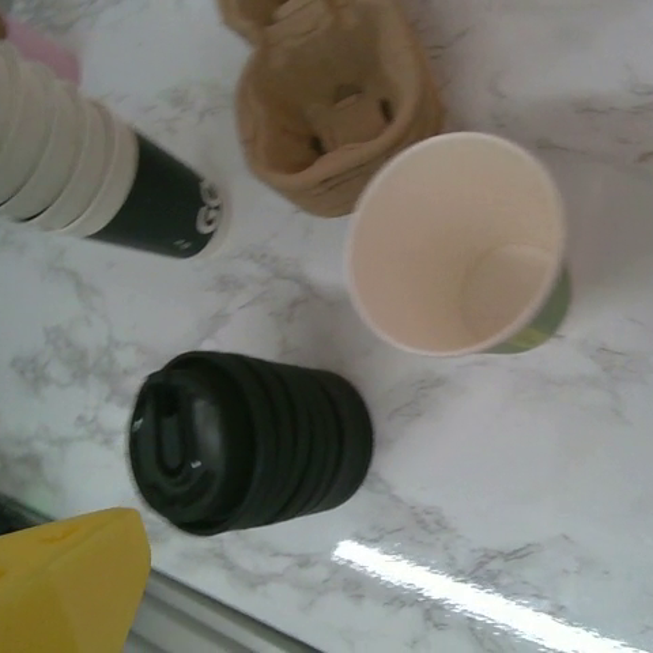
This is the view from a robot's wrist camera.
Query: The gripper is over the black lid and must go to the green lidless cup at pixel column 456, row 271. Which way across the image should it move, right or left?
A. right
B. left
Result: A
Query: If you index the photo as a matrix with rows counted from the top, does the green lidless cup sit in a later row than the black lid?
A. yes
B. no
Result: B
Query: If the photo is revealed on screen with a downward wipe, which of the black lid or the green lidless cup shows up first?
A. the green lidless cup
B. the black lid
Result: A
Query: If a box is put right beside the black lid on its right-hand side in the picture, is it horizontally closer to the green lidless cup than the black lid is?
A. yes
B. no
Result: A
